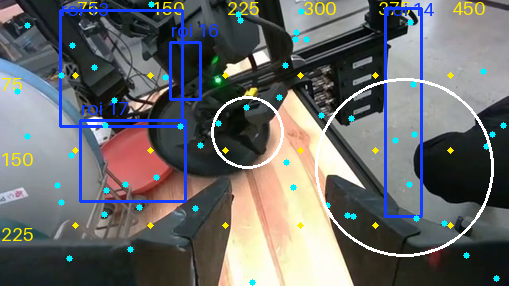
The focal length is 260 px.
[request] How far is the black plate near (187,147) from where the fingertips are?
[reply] Distance is 23.9 cm.
